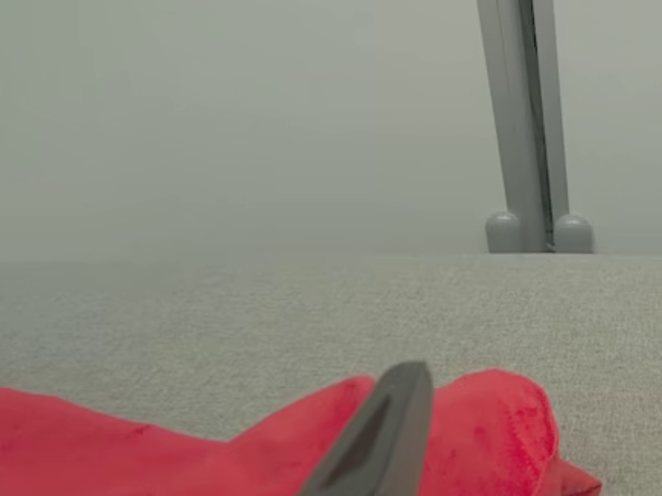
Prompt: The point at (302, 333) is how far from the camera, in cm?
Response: approximately 41.1 cm

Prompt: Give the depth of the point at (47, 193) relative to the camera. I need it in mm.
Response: approximately 1009 mm

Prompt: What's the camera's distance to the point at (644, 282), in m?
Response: approximately 0.390 m

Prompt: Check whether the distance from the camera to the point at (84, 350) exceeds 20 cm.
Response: yes

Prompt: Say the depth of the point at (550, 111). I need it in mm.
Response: approximately 708 mm

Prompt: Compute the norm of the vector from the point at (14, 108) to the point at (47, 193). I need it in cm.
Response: approximately 10.1 cm

